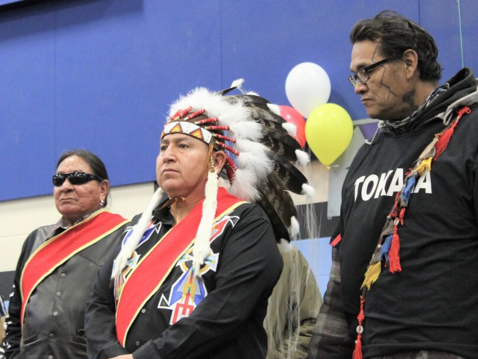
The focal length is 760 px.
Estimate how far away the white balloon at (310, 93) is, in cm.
423.4
